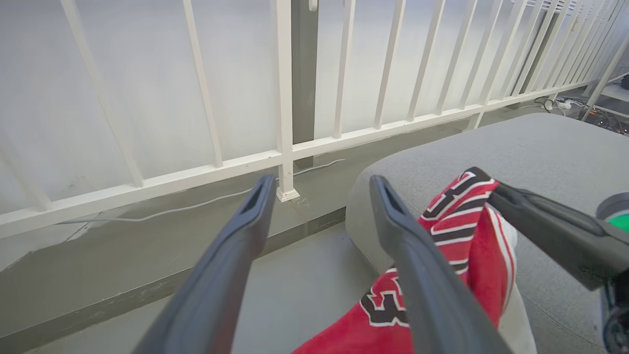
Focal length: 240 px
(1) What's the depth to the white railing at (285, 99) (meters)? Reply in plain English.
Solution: The range from the camera to the white railing at (285, 99) is 0.653 meters.
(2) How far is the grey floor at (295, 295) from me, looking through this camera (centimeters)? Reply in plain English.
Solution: The grey floor at (295, 295) has a depth from the camera of 63.2 centimeters.
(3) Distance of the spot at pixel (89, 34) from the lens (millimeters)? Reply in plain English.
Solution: The camera sees the spot at pixel (89, 34) at a depth of 542 millimeters.
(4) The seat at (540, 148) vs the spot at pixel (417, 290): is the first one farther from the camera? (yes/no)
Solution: Yes.
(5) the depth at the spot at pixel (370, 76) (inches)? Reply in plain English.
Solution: The depth of the spot at pixel (370, 76) is 39.8 inches.
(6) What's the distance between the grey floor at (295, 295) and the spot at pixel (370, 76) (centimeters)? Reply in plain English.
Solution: Straight-line distance, the grey floor at (295, 295) to the spot at pixel (370, 76): 87.6 centimeters.
